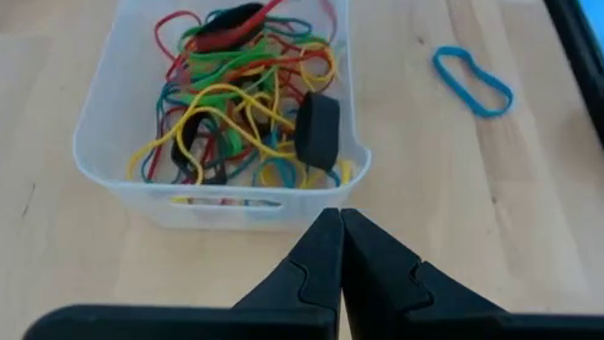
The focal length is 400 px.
Can you see whether the small black block seen at (316, 131) or the spot at pixel (551, 165) is farther from the camera?
=> The spot at pixel (551, 165).
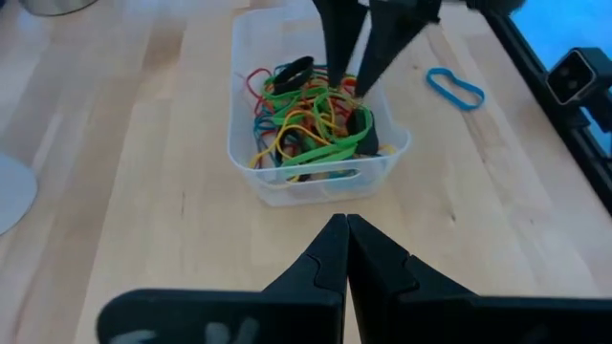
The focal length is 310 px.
Can you see whether the spot at pixel (299, 28) or the spot at pixel (31, 176) is farther from the camera?
=> The spot at pixel (299, 28).
